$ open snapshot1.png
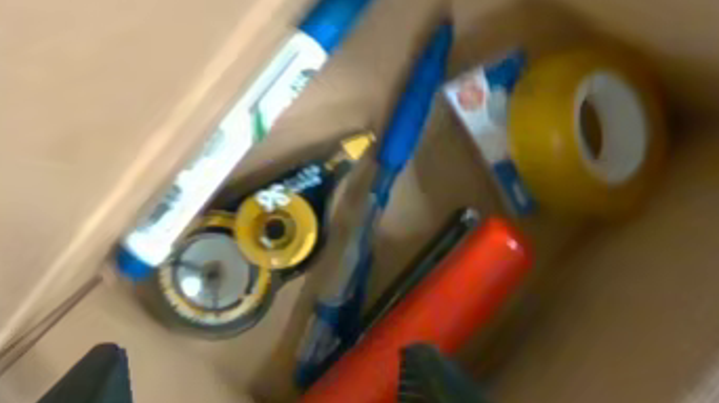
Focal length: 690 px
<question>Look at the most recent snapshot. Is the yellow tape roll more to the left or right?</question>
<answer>right</answer>
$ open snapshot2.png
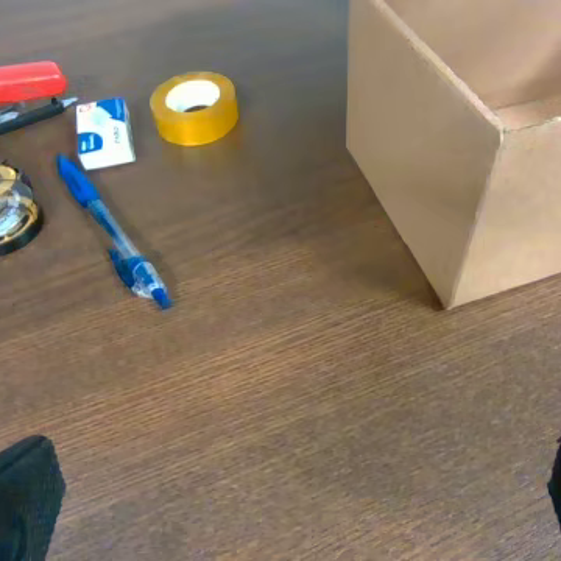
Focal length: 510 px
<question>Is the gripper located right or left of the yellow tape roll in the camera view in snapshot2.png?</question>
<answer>right</answer>
